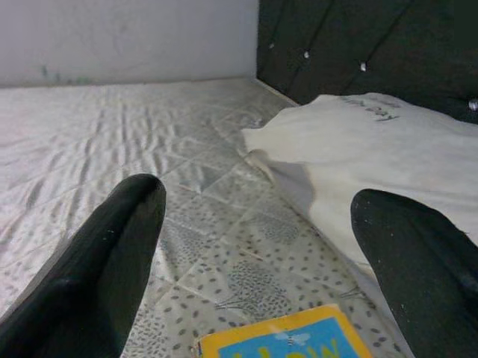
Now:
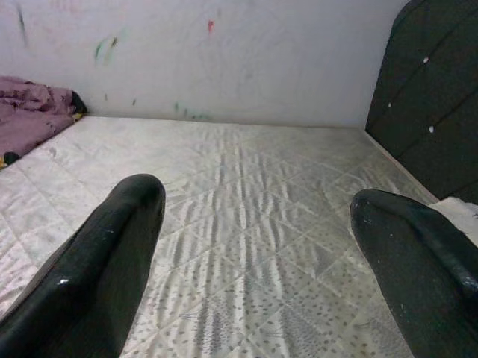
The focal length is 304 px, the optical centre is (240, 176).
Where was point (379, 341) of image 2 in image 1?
[266, 230]
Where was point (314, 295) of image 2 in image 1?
[198, 205]
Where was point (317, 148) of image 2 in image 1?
[208, 95]
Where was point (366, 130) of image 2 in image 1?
[257, 77]
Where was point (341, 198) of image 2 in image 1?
[231, 128]
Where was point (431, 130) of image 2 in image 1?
[306, 55]
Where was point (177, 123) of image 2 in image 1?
[48, 89]
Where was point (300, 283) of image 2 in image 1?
[183, 198]
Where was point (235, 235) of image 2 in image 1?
[111, 172]
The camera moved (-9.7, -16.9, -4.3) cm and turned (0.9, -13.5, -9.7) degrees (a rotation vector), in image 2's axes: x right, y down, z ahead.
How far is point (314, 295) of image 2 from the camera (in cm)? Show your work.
Same point in image 1: (198, 205)
Lens distortion: small
Corrected for the turn = (198, 205) rotated by (-0.9, 13.5, 9.7) degrees = (265, 208)
Parallax in y = 208 - 295 = -87 px
Pixels from centre = 208 - 176 = 32 px
Depth = (focal length × move down - pixels from centre × move ahead) / parallax = (304 × (-16.9) - 32 × (-4.3)) / (-87) = (-5137.6 - (-137.6)) / (-87) = -5000 / (-87) = 57.5 cm
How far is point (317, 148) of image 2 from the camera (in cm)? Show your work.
Same point in image 1: (208, 95)
Lens distortion: small
Corrected for the turn = (208, 95) rotated by (-0.9, 13.5, 9.7) degrees = (293, 101)
Parallax in y = 101 - 148 = -47 px
Pixels from centre = 101 - 176 = -75 px
Depth = (focal length × move down - pixels from centre × move ahead) / parallax = (304 × (-16.9) - (-75) × (-4.3)) / (-47) = (-5137.6 - 322.5) / (-47) = -5460.1 / (-47) = 116.2 cm
